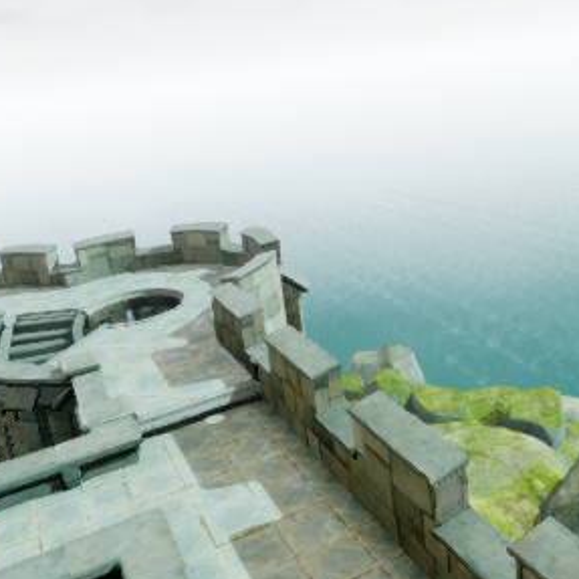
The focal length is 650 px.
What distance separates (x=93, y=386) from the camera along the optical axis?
53.3ft

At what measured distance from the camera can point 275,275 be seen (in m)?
20.4

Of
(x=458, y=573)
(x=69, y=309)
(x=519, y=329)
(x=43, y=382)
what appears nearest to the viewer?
(x=458, y=573)

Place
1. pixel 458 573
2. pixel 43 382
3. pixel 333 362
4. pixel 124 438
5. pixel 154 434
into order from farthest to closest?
pixel 43 382
pixel 154 434
pixel 124 438
pixel 333 362
pixel 458 573

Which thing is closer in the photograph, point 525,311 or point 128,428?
point 128,428

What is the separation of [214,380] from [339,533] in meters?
5.92

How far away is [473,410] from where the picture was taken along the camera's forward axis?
30822 mm

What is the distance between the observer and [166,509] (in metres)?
12.2

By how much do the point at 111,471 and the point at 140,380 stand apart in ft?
10.6

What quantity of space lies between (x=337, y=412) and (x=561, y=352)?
2327 inches

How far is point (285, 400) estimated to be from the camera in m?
14.0

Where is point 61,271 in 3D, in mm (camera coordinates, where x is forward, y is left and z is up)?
(24868, 8445, 797)

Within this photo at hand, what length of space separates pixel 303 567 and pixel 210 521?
2.05 metres

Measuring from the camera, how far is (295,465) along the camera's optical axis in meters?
12.9

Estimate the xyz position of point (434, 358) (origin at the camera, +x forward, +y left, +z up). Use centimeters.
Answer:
(6587, -1485, -668)

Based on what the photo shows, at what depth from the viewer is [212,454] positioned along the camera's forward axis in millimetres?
13610

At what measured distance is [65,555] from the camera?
34.7 feet

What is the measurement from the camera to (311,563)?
34.2 feet

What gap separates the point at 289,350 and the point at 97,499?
14.5 ft

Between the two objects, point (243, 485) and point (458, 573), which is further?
point (243, 485)

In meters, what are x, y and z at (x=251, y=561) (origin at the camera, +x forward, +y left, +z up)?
(10.71, 0.54, -4.13)

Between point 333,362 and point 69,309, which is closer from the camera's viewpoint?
point 333,362

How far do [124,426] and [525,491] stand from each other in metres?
17.4
